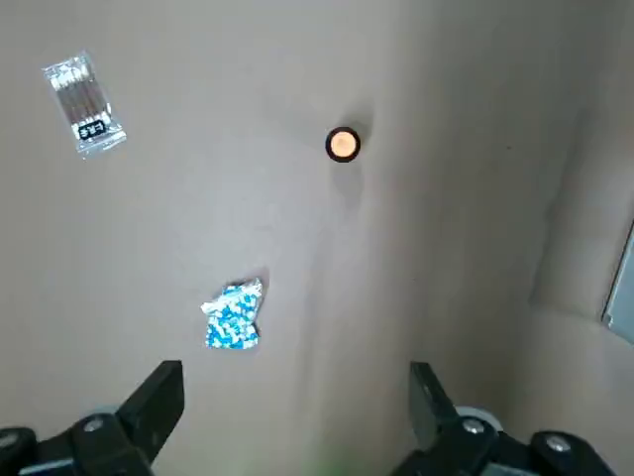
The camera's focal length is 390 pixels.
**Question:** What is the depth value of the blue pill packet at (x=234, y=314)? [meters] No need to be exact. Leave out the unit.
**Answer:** 0.60

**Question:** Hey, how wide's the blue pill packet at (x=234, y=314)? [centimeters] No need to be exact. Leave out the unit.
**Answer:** 8

